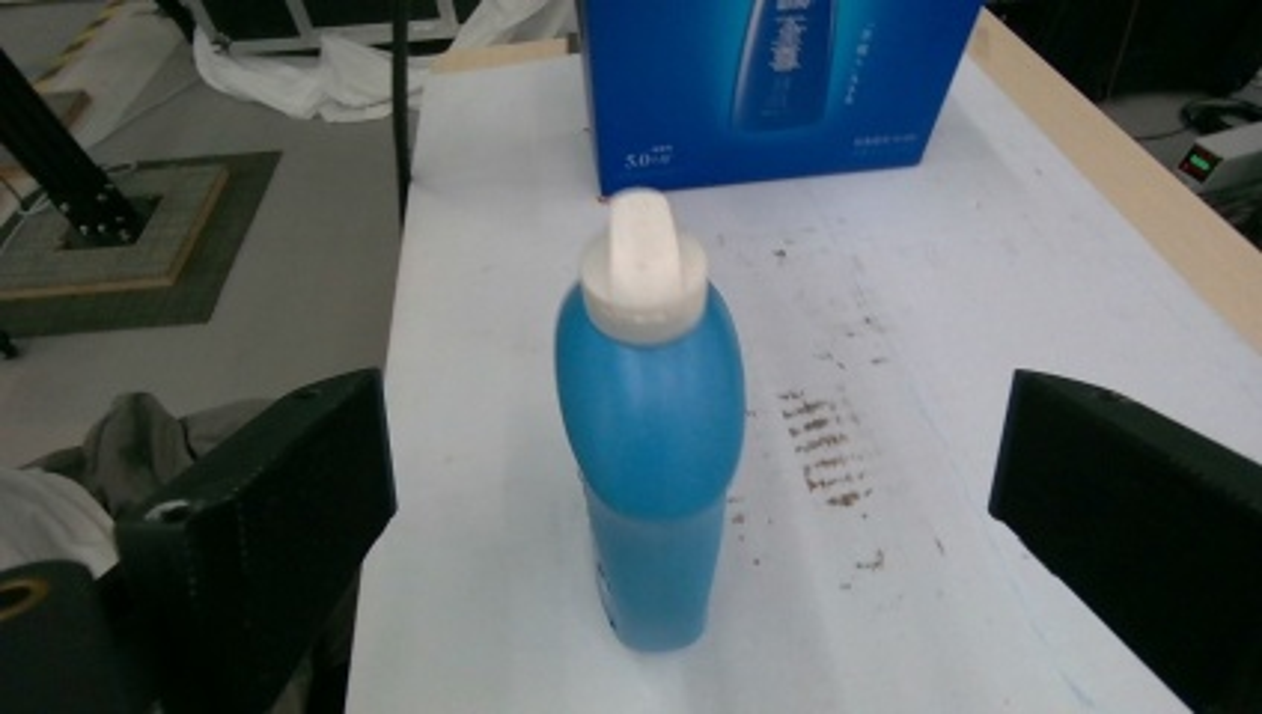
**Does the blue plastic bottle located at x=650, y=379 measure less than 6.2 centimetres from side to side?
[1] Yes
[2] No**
1

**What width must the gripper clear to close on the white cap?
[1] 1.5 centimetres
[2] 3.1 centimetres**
2

